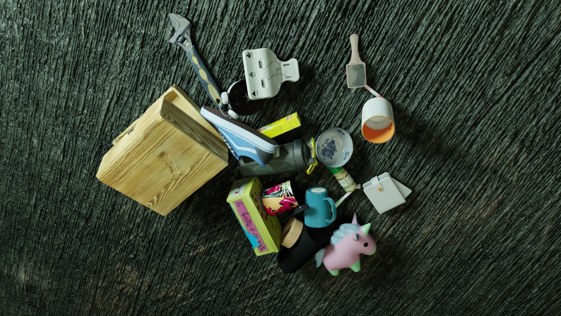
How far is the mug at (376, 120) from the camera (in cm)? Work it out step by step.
Edges: (378, 97), (378, 143)
Physical span across the line of sight ≈ 12.2 cm
Span in pixels = 143 − 97 = 46 px
Focal length ≈ 400 px
Depth = focal length × physical span / span in pixels = 400 × 12.2 / 46 = 106.1 cm
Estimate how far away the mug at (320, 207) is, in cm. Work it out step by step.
Edges: (320, 186), (320, 227)
Physical span across the line of sight ≈ 12.1 cm
Span in pixels = 227 − 186 = 41 px
Depth = focal length × physical span / span in pixels = 400 × 12.1 / 41 = 118.0 cm
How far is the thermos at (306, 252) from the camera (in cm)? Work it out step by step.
Edges: (280, 267), (325, 227)
Physical span across the line of sight ≈ 18.9 cm
Span in pixels = √((325 − 280)² + (267 − 227)²) = 60 px
Depth = focal length × physical span / span in pixels = 400 × 18.9 / 60 = 126.0 cm
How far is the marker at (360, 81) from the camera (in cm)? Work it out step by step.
Edges: (347, 85), (384, 98)
Physical span across the line of sight ≈ 10.5 cm
Span in pixels = √((384 − 347)² + (98 − 85)²) = 39 px
Depth = focal length × physical span / span in pixels = 400 × 10.5 / 39 = 107.7 cm
